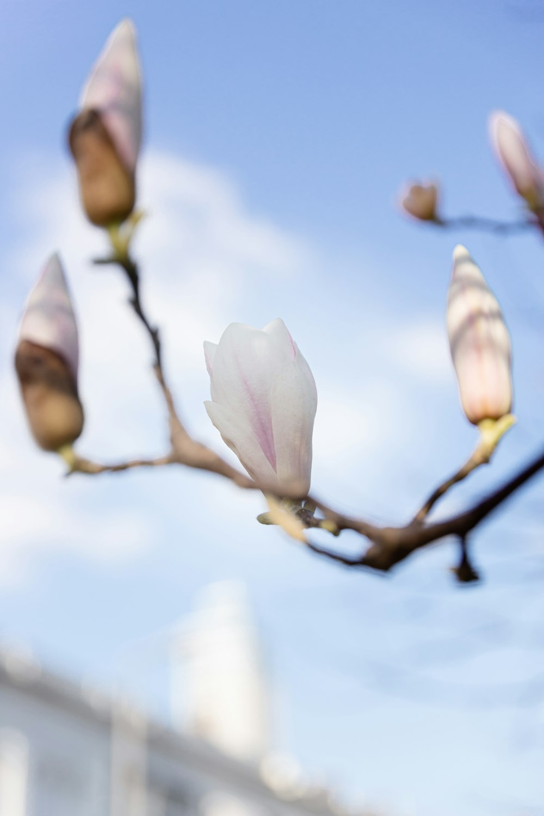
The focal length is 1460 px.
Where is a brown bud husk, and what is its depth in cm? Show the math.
Position in the image: (100, 171)
Endpoints: (81, 111), (116, 222)
Span in pixels = √((116 − 81)² + (222 − 111)²) = 116 px
Real span ≈ 3.8 cm
Depth = focal length × real span / span in pixels = 1460 × 3.8 / 116 = 47.8 cm
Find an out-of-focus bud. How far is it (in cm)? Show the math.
Position in the image: (109, 130)
Endpoints: (101, 225), (124, 19)
Span in pixels = √((124 − 101)² + (225 − 19)²) = 207 px
Real span ≈ 6.8 cm
Depth = focal length × real span / span in pixels = 1460 × 6.8 / 207 = 48.0 cm
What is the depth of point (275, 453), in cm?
45.3
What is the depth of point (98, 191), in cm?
47.8
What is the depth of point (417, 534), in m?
0.453
